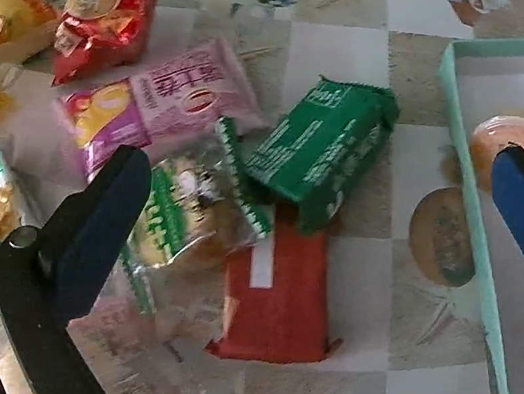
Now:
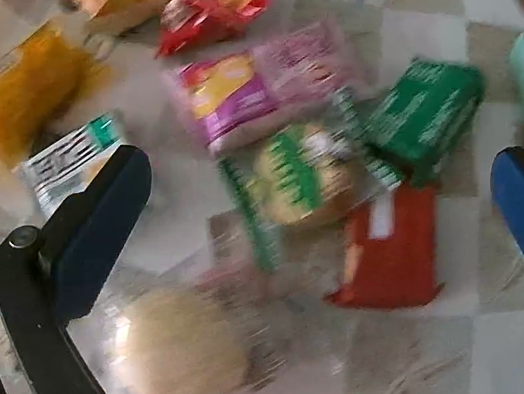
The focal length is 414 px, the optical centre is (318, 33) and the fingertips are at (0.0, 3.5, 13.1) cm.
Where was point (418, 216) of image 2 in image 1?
[306, 264]
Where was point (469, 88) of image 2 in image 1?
[372, 114]
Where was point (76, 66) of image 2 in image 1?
out of view
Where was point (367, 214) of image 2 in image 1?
[248, 260]
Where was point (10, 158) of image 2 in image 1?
out of view
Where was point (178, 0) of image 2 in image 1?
[64, 24]
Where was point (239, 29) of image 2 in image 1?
[128, 53]
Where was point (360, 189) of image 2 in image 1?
[232, 235]
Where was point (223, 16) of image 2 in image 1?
[106, 40]
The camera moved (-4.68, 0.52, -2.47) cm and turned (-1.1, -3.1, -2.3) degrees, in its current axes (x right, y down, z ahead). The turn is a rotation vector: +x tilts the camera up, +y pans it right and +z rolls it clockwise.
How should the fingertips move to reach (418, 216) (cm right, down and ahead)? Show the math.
Same point in image 1: (306, 264)
Lens distortion: too large to triangulate
Depth by eye ≈ 17.4 cm
Right of the camera ≈ 4.7 cm
Down from the camera ≈ 8.4 cm
Offset = (right, down, depth) - fingertips = (4.7, 8.4, 17.4) - (0.0, 3.5, 13.1) = (4.7, 4.9, 4.3) cm
Between the fingers? no
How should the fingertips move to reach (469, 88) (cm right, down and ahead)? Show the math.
Same point in image 1: (372, 114)
Lens distortion: too large to triangulate
Depth by eye ≈ 20.9 cm
Right of the camera ≈ 8.1 cm
Down from the camera ≈ 2.9 cm
Offset = (right, down, depth) - fingertips = (8.1, 2.9, 20.9) - (0.0, 3.5, 13.1) = (8.1, -0.6, 7.8) cm
Between the fingers? no
